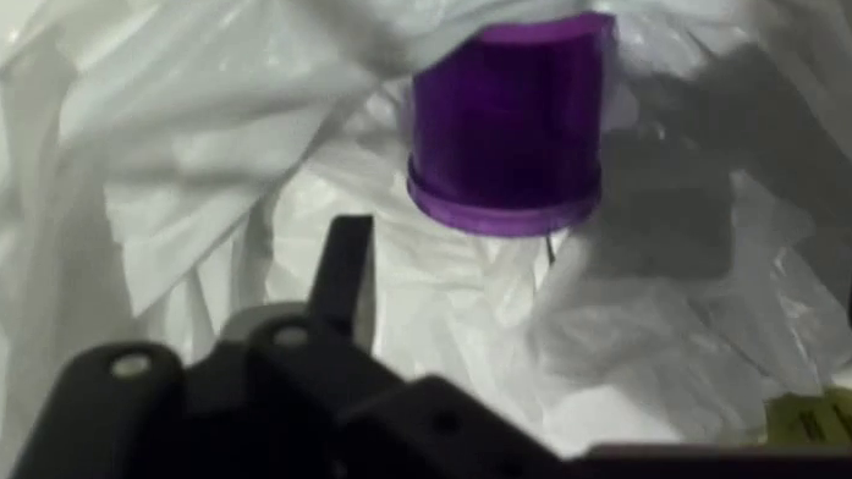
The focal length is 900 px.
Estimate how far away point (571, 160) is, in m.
0.200
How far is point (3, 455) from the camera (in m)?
0.176
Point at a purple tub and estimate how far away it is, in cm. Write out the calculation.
Position in the image: (506, 132)
Opposite edges: (412, 119), (600, 127)
Apparent size = √((600 - 412)² + (127 - 119)²) = 188 px
Physical size ≈ 4.2 cm
Distance = focal length · physical size / apparent size = 900 · 4.2 / 188 = 20.1 cm
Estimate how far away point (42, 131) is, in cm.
16.9
